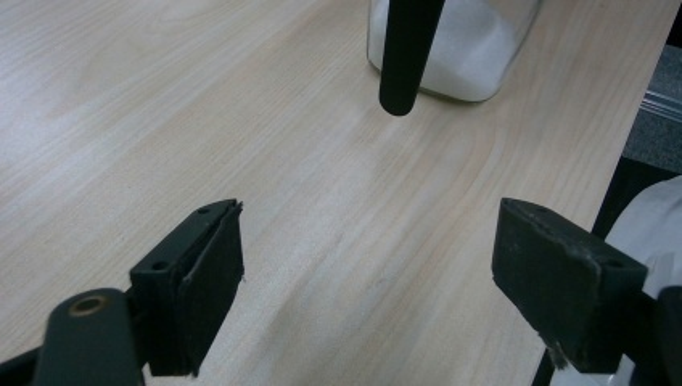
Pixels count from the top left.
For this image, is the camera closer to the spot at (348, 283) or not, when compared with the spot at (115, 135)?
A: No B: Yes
B: Yes
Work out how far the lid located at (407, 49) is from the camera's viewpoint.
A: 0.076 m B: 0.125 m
B: 0.125 m
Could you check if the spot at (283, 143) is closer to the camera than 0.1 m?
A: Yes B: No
B: No
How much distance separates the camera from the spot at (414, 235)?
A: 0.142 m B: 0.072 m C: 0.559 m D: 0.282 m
A: 0.142 m
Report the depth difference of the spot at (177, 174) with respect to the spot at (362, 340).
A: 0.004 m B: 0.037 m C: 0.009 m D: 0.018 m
B: 0.037 m
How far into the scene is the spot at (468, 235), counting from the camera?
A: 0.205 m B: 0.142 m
B: 0.142 m
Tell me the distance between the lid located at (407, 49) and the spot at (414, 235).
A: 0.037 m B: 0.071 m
B: 0.071 m
